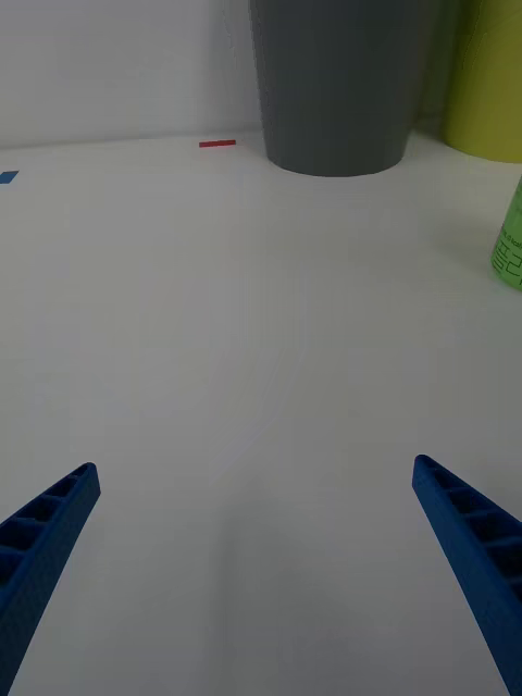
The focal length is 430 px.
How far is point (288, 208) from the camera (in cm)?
38.6
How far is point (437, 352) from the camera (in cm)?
24.2
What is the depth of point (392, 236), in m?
0.34
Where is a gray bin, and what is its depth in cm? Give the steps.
Pixel: (326, 88)
Edge pixels: (260, 88), (420, 88)
Apparent size = 420 − 260 = 160 px
Physical size ≈ 15.3 cm
Depth = focal length × physical size ÷ apparent size = 430 × 15.3 ÷ 160 = 41.1 cm
